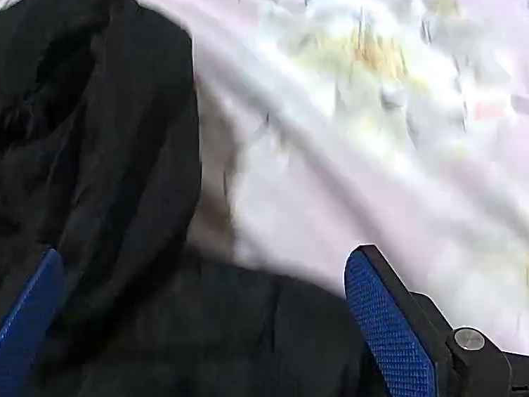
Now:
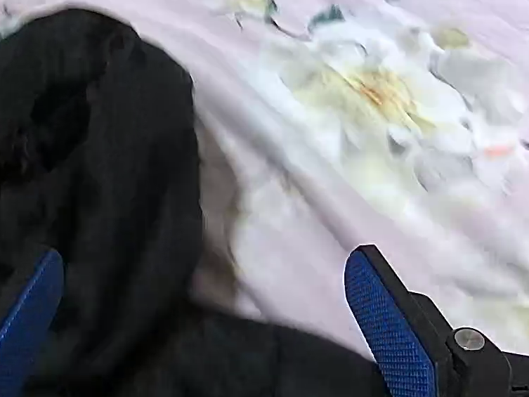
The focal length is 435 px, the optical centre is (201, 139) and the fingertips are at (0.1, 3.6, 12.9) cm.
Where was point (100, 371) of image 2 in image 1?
[99, 313]
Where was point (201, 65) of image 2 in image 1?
[201, 31]
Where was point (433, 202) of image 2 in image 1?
[424, 153]
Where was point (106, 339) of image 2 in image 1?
[105, 283]
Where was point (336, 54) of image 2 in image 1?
[331, 21]
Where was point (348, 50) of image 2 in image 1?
[342, 18]
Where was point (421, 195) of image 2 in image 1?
[412, 147]
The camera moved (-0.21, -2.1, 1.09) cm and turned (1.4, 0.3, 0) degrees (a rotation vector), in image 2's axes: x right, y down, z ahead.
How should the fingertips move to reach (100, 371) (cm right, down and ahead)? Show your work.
Match in image 1: (99, 313)
Lens distortion: too large to triangulate
Depth ≈ 18.4 cm
Right of the camera ≈ -4.9 cm
Down from the camera ≈ 11.2 cm
From the fingertips = (right, down, depth) - fingertips = (-4.9, 11.2, 18.4) - (0.1, 3.6, 12.9) = (-5.0, 7.6, 5.5) cm
Would closing now pinch that exact spot? no
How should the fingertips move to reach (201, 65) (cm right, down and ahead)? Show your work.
Match in image 1: (201, 31)
Lens distortion: too large to triangulate
Depth ≈ 35.4 cm
Right of the camera = (x - centre x) · depth / focal length = (201 - 201) · 35.4 / 435 = 0.0 cm
Down from the camera = (y - centre y) · depth / focal length = (65 - 139) · 35.4 / 435 = -6.0 cm
From the fingertips = (right, down, depth) - fingertips = (0.0, -6.0, 35.4) - (0.1, 3.6, 12.9) = (-0.1, -9.6, 22.5) cm
Would closing now pinch that exact spot? no
